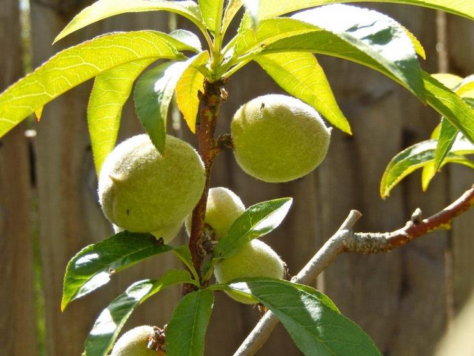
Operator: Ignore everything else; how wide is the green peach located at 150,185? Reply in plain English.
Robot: Approximately 1.5 inches.
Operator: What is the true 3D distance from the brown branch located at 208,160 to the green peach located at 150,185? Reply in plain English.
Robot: Roughly 1.4 inches in a straight line.
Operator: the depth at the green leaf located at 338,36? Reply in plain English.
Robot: 10.7 inches.
